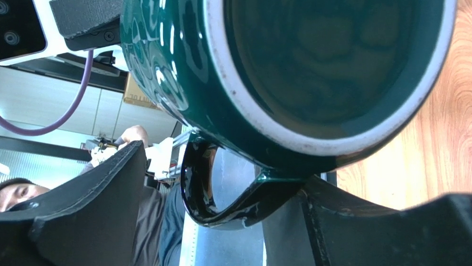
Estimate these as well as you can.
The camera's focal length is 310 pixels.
Operator: How far into the scene is the mug, counting from the camera?
Robot: 7.1 cm.
Operator: Is the mug further left than the gripper is?
Robot: No.
